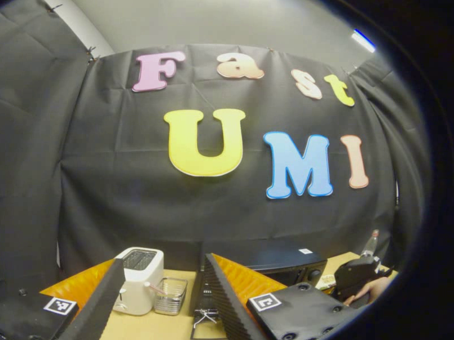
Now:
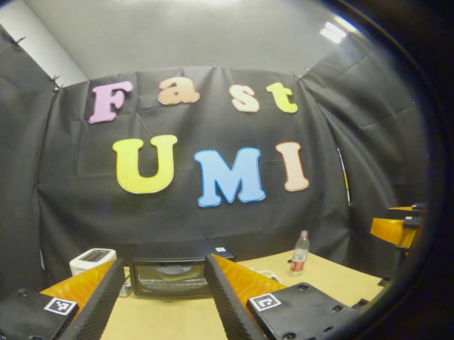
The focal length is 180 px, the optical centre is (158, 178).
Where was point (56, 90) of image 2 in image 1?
[91, 60]
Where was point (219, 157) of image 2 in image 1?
[290, 140]
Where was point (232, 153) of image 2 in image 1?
[303, 139]
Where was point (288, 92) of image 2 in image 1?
[343, 86]
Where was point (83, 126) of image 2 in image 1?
[125, 95]
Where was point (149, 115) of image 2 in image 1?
[208, 87]
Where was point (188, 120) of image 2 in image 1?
[252, 97]
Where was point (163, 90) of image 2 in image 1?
[222, 63]
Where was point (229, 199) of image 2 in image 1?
[299, 192]
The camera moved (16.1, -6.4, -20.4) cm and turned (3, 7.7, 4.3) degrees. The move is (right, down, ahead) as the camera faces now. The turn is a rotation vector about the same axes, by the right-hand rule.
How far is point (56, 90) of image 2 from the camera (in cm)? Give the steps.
Same point in image 1: (91, 60)
Lens distortion: too large to triangulate
Depth by eye ≈ 114.3 cm
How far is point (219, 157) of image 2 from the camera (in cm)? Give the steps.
Same point in image 1: (290, 140)
Lens distortion: too large to triangulate
Depth by eye ≈ 91.8 cm
